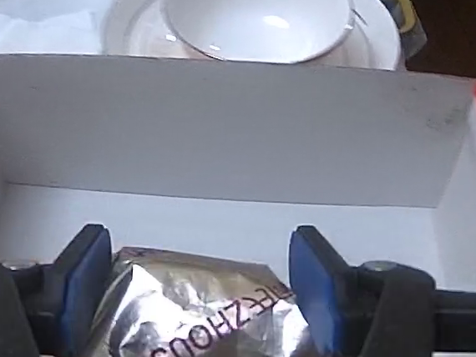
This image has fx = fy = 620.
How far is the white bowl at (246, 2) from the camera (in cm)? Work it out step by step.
Actual size ≈ 11.6 cm
Edge pixels: (164, 0), (351, 10)
Apparent size = sqrt((351 - 164)^2 + (10 - 0)^2) = 187 px
Distance from the camera = focal length * actual size / apparent size = 620 * 11.6 / 187 = 38.5 cm
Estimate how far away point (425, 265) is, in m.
0.338
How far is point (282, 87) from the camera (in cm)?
31.2
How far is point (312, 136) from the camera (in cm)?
33.3
